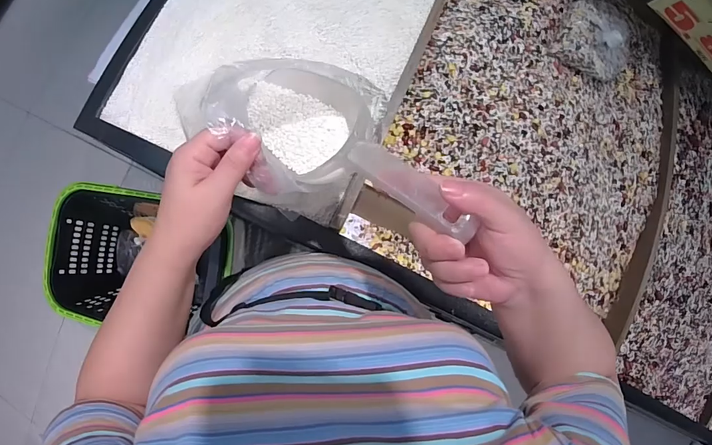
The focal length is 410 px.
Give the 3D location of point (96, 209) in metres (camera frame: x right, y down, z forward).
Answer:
(-0.749, -0.041, 1.022)

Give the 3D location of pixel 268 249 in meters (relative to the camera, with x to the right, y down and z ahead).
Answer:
(-0.281, 0.086, 1.292)

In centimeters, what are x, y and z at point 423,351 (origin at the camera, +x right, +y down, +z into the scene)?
(5.0, 8.9, 27.6)

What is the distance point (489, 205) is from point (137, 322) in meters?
0.275

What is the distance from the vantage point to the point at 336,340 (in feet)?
0.898

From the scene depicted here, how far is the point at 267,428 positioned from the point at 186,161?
0.193 m

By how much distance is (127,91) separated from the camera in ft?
1.658

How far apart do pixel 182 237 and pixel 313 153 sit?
15.2 centimetres

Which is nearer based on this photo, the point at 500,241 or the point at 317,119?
the point at 500,241

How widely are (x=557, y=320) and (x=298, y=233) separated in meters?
0.345

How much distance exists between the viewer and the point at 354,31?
0.533m

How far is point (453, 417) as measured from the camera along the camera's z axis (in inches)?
9.07

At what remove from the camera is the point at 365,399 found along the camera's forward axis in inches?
9.26

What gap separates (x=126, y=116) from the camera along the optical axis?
50.1 cm

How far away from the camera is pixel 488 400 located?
0.845ft

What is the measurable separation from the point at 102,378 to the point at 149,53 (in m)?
0.455

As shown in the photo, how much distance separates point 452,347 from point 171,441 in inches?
7.85

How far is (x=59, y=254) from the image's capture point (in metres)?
0.898

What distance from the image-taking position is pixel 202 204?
0.915 ft
